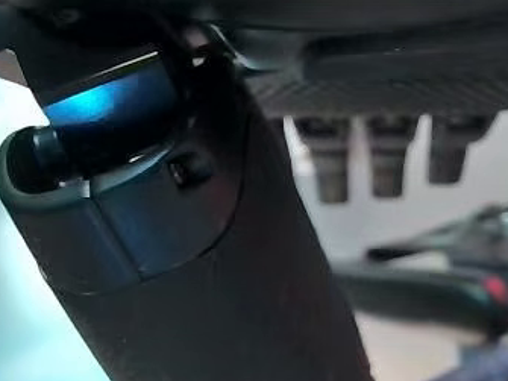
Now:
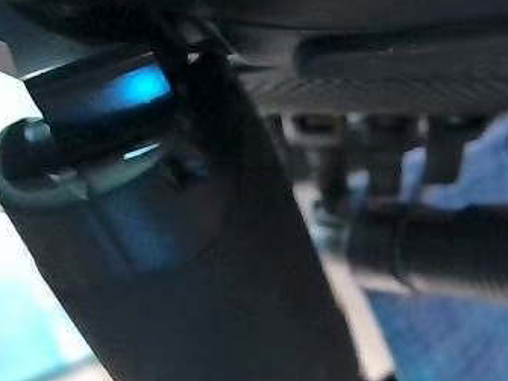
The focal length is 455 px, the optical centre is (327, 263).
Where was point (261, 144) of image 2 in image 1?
on the gripper
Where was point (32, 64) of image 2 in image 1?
on the gripper
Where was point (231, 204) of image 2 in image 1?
on the gripper
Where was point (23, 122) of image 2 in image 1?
on the gripper
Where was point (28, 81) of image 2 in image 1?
on the gripper
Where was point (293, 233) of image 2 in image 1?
on the gripper
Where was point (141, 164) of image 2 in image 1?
on the gripper
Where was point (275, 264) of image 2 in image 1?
on the gripper
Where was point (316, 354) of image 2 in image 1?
on the gripper
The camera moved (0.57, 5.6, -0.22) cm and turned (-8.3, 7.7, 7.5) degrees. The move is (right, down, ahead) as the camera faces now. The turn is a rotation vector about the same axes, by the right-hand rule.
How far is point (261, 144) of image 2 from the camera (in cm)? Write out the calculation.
In image 1: it moves with the camera, so can't triangulate
Depth ≈ 6.3 cm
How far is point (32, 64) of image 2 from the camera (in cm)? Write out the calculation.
In image 1: it moves with the camera, so can't triangulate
Depth ≈ 5.0 cm
